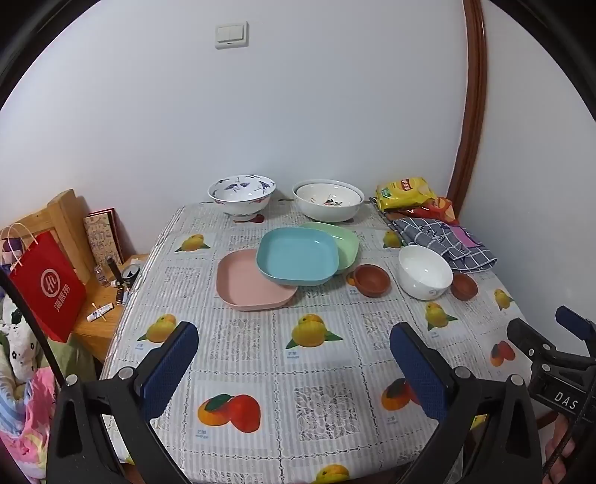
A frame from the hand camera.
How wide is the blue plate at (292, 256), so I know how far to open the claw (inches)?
5.6 in
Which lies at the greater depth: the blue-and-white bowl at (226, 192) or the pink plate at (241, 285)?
the blue-and-white bowl
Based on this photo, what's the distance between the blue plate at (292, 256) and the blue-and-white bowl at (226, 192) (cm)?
32.4 cm
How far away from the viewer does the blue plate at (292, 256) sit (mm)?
424 mm
